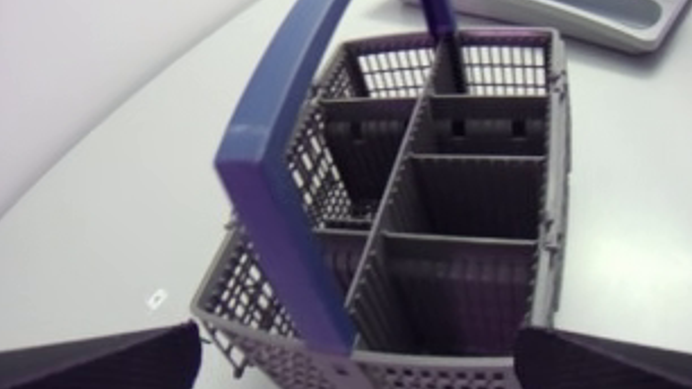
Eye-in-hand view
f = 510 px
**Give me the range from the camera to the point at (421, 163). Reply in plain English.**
Along the camera's viewing axis, the point at (421, 163) is 26.2 cm out.

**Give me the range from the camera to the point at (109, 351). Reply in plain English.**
Along the camera's viewing axis, the point at (109, 351) is 7.0 cm out.

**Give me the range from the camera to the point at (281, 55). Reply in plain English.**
Along the camera's viewing axis, the point at (281, 55) is 15.5 cm out.

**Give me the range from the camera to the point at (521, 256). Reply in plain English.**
Along the camera's viewing axis, the point at (521, 256) is 20.9 cm out.

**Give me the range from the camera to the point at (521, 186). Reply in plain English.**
Along the camera's viewing axis, the point at (521, 186) is 24.7 cm out.

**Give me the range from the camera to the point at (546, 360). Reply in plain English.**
Along the camera's viewing axis, the point at (546, 360) is 8.8 cm out.

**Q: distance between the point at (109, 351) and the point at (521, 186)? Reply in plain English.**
The point at (521, 186) lies at a distance from the point at (109, 351) of about 21.8 cm.

